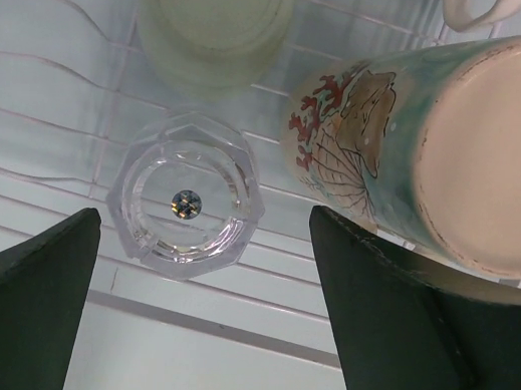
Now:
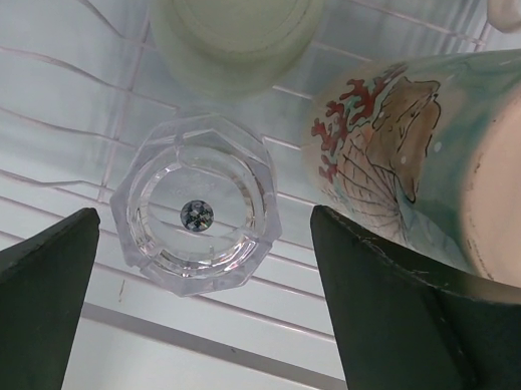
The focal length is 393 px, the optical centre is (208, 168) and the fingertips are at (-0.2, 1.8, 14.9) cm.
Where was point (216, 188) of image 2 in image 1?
[202, 177]
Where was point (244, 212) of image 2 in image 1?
[229, 196]
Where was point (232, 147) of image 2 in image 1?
[214, 139]
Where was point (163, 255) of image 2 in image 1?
[158, 244]
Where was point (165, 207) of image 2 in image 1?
[156, 201]
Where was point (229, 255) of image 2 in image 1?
[218, 239]
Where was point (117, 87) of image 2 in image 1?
[106, 88]
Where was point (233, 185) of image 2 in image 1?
[218, 175]
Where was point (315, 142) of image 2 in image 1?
[292, 135]
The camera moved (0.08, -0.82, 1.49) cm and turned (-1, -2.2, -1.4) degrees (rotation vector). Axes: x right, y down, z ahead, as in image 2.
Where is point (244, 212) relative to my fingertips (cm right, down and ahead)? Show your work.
Match in image 1: (229, 196)
Lens distortion: small
Without the rotation = (229, 196) rotated by (1, 2.2, 1.4) degrees = (244, 190)
Shift in y = 190 - 212 = -22 px
Pixels from centre = 190 - 168 = 22 px
Depth = (focal length · move down - pixels from centre · move ahead) / shift = (393 · (-0.82) - 22 · 1.49) / (-22) = (-322.26 - 32.78) / (-22) = -355.04 / (-22) = 16.1 cm
Right of the camera = (x - centre x) · depth / focal length = (244 - 208) · 16.1 / 393 = 1.5 cm
Down from the camera = (y - centre y) · depth / focal length = (212 - 168) · 16.1 / 393 = 1.8 cm
Offset = (right, down, depth) - fingertips = (1.5, 1.8, 16.1) - (-0.2, 1.8, 14.9) = (1.7, 0.0, 1.2) cm
Between the fingers? maybe
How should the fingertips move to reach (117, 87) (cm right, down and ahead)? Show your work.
Match in image 1: (106, 88)
Lens distortion: small
Without the rotation = (106, 88) rotated by (1, 2.2, 1.4) degrees = (124, 79)
Shift in y = 79 - 87 = -8 px, too small to triangulate
Depth by eye ≈ 25.0 cm
Right of the camera = (x - centre x) · depth / focal length = (117 - 208) · 25.0 / 393 = -5.8 cm
Down from the camera = (y - centre y) · depth / focal length = (87 - 168) · 25.0 / 393 = -5.2 cm
Offset = (right, down, depth) - fingertips = (-5.8, -5.2, 25.0) - (-0.2, 1.8, 14.9) = (-5.6, -7.0, 10.1) cm
Between the fingers? no
